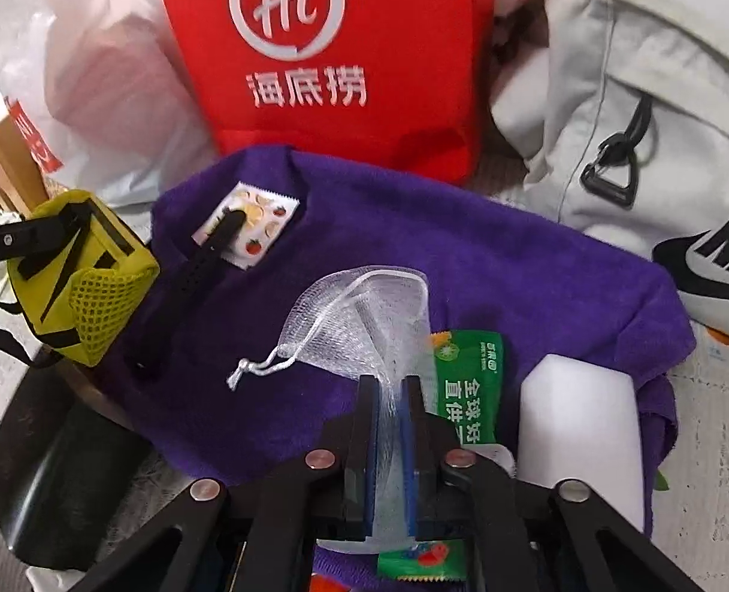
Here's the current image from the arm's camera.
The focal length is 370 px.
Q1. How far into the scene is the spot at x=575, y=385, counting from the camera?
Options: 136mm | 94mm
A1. 136mm

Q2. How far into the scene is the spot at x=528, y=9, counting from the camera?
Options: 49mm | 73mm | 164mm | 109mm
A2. 164mm

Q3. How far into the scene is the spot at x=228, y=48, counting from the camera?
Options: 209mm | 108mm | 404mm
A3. 209mm

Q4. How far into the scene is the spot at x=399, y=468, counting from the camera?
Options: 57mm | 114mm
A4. 114mm

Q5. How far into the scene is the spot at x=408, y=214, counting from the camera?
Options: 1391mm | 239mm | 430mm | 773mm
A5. 239mm

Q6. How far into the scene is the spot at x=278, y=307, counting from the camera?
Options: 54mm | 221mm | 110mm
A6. 221mm

